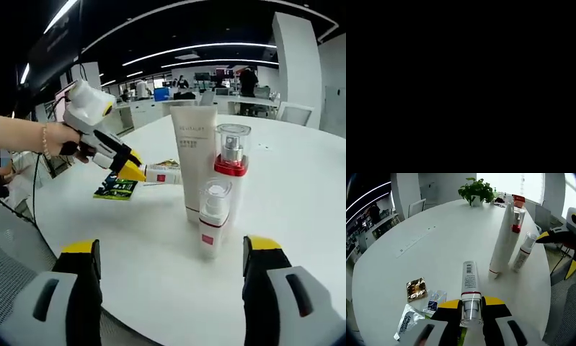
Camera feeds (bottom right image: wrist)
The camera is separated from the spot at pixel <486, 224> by 17.7 inches.
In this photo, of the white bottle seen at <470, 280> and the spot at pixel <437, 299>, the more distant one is the spot at pixel <437, 299>.
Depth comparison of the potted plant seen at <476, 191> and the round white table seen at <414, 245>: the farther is the potted plant.
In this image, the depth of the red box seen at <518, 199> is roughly 28.6 inches.
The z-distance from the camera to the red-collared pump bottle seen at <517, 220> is 5.5 inches.
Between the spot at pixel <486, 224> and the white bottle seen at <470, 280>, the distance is 16.4 inches.
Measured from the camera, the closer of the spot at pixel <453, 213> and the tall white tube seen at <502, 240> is the tall white tube seen at <502, 240>.
